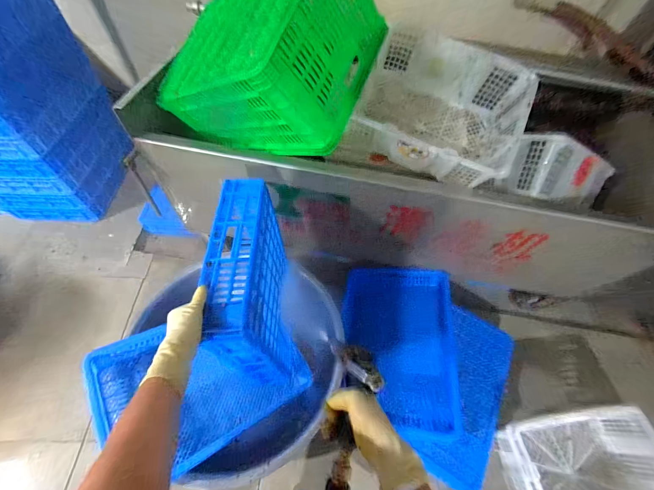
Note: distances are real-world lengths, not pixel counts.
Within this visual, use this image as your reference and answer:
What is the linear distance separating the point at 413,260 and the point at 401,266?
0.168 ft

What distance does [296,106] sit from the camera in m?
0.600

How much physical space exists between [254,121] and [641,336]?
166.0 cm

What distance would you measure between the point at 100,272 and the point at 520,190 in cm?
165.0

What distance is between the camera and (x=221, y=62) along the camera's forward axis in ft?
2.173

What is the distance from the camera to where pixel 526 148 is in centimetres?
79.9

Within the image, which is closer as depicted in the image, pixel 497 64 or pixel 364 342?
pixel 497 64

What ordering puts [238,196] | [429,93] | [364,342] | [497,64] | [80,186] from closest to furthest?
1. [238,196]
2. [497,64]
3. [429,93]
4. [364,342]
5. [80,186]

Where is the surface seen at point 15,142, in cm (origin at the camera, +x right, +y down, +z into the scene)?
(-111.0, -36.5, 98.8)

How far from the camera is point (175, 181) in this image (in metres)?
1.013

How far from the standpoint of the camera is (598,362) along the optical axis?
1202 mm

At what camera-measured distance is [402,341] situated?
107.0 cm

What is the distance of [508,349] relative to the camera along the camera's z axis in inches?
41.53

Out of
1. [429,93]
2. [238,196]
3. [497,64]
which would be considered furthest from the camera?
[429,93]

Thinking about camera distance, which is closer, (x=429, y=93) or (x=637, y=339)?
(x=429, y=93)

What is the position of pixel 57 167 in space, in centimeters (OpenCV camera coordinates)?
(-110.2, -31.9, 113.3)

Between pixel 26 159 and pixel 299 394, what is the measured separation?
1.321 meters

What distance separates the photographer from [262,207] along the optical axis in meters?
0.671

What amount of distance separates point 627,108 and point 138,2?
2305 mm

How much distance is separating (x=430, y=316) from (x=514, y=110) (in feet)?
2.397

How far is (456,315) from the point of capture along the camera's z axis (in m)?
1.063

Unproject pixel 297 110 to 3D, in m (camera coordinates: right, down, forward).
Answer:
(-0.065, -0.296, 0.607)
